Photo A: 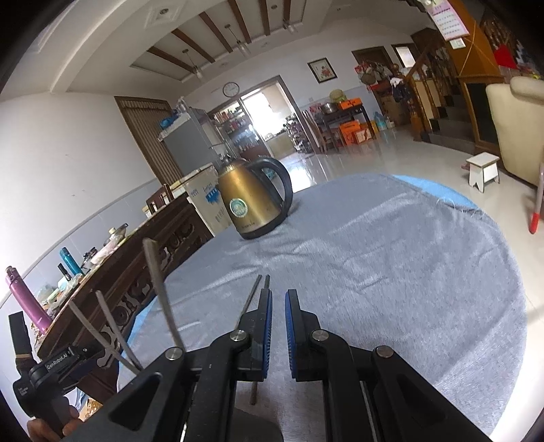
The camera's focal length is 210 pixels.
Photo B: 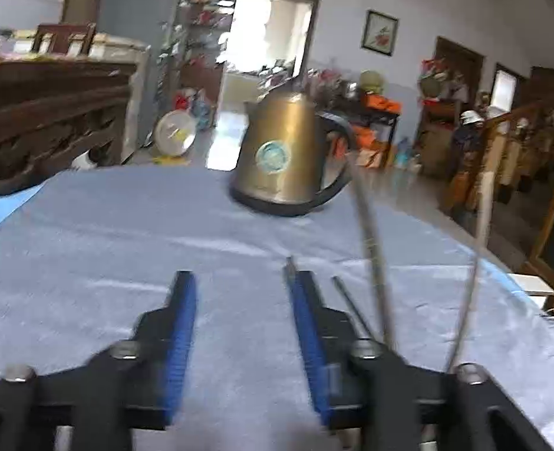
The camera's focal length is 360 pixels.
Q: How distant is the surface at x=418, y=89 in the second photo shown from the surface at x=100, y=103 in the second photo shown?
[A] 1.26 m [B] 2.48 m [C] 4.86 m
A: C
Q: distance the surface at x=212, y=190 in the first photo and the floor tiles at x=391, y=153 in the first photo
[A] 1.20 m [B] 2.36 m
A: B
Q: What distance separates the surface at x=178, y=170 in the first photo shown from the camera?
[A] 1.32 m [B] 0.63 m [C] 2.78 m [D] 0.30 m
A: C
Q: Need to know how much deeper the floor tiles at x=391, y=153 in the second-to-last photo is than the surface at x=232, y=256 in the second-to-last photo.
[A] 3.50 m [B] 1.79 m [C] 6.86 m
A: B
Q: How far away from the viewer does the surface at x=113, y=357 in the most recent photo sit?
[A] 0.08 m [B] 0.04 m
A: A
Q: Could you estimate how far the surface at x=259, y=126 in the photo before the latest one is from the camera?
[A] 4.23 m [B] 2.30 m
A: A
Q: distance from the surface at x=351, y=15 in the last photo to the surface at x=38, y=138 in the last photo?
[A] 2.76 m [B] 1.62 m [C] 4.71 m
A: C
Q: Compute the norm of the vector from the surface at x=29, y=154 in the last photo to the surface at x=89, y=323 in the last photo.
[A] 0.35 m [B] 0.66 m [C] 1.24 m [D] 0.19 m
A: A
